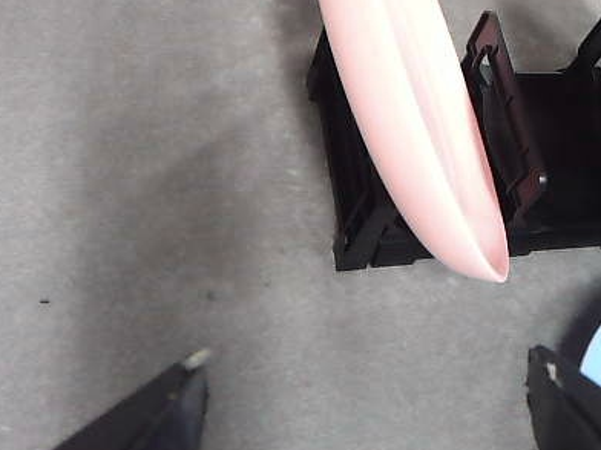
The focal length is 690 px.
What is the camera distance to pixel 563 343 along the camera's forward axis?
1.196ft

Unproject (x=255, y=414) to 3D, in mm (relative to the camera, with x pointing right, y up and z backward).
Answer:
(-20, -86, -325)

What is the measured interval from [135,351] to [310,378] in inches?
3.19

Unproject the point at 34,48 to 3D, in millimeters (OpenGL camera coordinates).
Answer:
(-141, 95, -388)

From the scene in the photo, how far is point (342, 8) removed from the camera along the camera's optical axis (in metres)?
0.235

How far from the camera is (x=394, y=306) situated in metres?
0.358

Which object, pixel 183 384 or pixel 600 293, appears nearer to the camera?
pixel 183 384

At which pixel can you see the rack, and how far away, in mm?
(572,141), 405 mm

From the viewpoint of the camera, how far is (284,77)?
408mm

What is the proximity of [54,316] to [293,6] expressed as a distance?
0.230 metres

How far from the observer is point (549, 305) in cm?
37.3

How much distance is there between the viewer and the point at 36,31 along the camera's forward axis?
1.287 feet

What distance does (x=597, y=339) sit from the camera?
33.5 cm

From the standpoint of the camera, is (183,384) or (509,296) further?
(509,296)

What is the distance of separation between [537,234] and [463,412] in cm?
10.4

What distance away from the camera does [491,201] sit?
1.158 feet

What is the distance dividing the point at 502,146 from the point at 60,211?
0.229m

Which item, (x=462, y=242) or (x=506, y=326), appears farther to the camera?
(x=506, y=326)

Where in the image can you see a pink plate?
(405, 66)
